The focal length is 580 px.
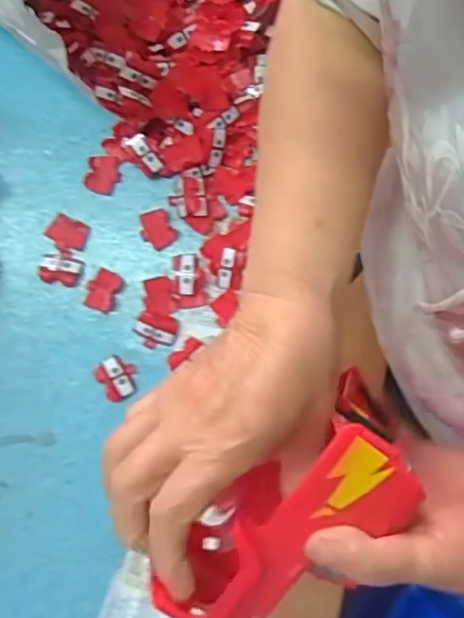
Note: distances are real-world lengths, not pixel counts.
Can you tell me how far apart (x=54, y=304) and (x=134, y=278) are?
0.259 ft

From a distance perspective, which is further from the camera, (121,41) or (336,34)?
(121,41)

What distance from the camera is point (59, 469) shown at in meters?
0.557

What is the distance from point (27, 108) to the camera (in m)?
0.582

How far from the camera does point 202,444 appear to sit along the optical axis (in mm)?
276

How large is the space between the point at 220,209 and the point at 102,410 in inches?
8.35

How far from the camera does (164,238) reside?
556mm

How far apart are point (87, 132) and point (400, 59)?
0.417 metres

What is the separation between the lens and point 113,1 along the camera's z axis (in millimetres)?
542

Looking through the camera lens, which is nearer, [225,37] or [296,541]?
[296,541]

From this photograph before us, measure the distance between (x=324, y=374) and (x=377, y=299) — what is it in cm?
10.8

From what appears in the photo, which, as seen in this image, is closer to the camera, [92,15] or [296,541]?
[296,541]

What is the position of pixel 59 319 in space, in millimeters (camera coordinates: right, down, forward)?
(-158, 4, 566)

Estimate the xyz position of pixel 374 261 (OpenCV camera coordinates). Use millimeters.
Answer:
(98, -35, 381)

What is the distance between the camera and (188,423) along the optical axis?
0.284 m

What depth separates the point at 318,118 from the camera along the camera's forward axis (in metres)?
0.295

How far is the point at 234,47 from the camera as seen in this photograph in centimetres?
53.0

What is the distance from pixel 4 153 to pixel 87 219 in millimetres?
111

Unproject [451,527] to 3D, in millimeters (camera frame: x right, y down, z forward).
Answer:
(106, 101, 280)

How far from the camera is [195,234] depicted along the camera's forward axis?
55.6 cm

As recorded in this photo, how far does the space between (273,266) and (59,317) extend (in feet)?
1.072
